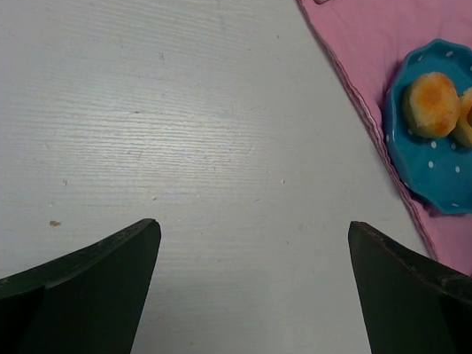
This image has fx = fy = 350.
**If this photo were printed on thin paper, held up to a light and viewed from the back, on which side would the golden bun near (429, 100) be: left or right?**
Left

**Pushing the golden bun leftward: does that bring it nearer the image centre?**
Yes

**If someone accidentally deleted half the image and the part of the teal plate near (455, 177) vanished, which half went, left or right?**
Right

